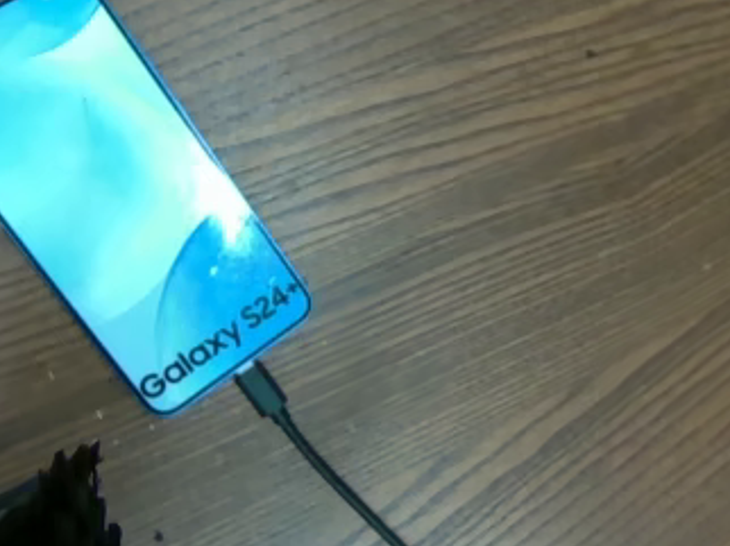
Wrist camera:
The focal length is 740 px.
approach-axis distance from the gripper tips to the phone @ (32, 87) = 19.1 cm
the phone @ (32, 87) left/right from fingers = left: 15.2 cm
